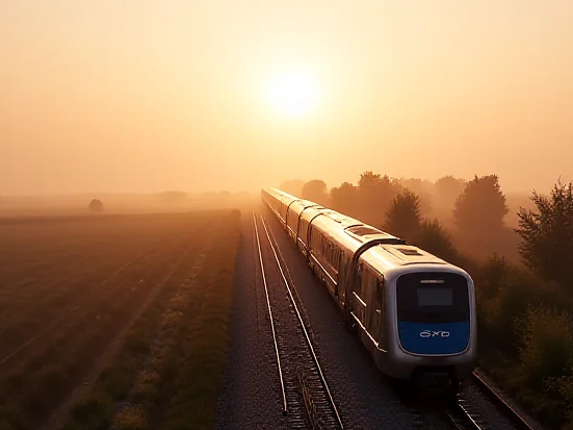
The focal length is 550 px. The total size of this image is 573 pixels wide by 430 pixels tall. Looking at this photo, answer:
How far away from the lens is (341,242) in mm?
22948

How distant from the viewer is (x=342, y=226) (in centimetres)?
2665

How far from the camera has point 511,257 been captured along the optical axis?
51.5 meters

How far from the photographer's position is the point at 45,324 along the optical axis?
1062 inches

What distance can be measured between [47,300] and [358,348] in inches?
777

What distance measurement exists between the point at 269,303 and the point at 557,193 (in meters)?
18.1

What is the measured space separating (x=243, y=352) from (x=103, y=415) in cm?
558

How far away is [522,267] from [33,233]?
59380mm

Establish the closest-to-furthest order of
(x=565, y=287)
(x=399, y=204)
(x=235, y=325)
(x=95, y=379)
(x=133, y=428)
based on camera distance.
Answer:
(x=133, y=428)
(x=95, y=379)
(x=235, y=325)
(x=565, y=287)
(x=399, y=204)

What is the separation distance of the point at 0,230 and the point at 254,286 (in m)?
56.5

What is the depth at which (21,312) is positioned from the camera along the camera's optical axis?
28326 millimetres

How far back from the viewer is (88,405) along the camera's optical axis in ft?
52.2

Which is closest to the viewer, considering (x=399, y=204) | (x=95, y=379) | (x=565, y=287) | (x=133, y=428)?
(x=133, y=428)

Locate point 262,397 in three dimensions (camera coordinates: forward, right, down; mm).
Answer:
(15588, -692, 5266)

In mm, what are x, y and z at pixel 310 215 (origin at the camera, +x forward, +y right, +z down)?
(37525, 1639, 36)

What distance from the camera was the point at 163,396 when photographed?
16654 millimetres

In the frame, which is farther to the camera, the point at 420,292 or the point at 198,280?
the point at 198,280

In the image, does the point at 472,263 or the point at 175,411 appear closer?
the point at 175,411

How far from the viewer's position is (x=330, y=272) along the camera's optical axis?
1002 inches

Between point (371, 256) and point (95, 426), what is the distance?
31.7 feet

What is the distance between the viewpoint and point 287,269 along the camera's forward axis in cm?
3621

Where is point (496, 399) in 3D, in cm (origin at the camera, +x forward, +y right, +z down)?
(1508, 590, 517)

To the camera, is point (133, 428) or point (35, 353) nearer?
point (133, 428)
